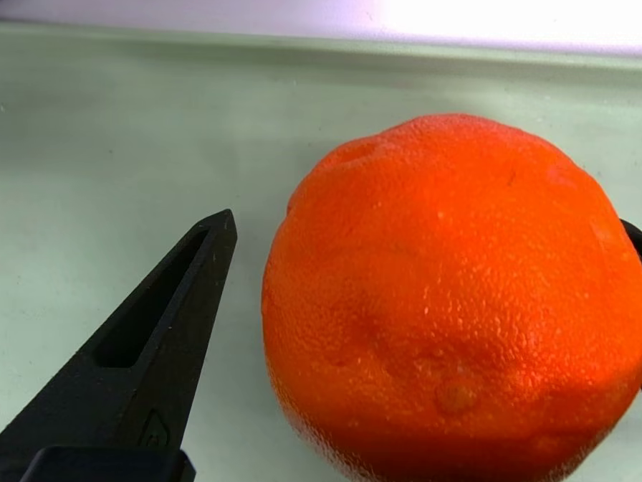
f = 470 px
**How much distance separates the camera from point column 47, row 244? Use cm. Round it. Reply in plain English.**
Close to 16cm.

**What's the camera depth reading for point column 138, row 73? Use cm. Round it. Reply in plain English.**
Roughly 15cm from the viewpoint.

**Estimate the distance that separates point column 115, row 125 and point column 258, row 235. Use cm. Round it. Reply in plain English.**
Looks like 6cm.

**Quick one: depth of point column 466, row 409? Use cm. Round it. Reply in plain English.**
Point column 466, row 409 sits about 6cm away.

